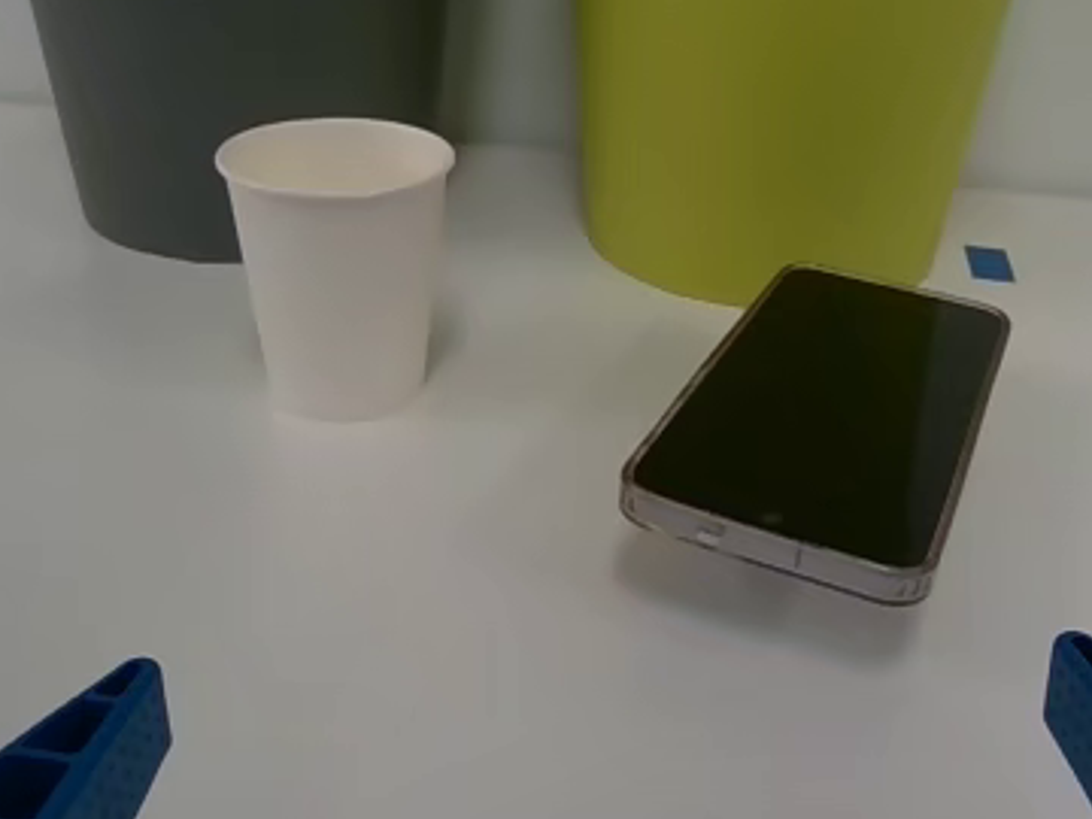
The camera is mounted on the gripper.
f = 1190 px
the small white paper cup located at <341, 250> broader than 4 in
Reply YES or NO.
NO
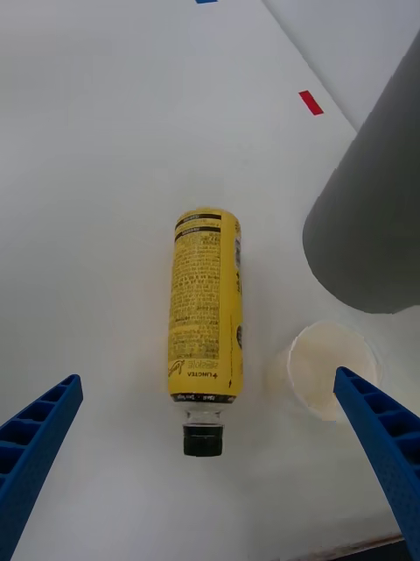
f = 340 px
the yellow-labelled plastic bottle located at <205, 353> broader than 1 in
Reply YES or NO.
YES
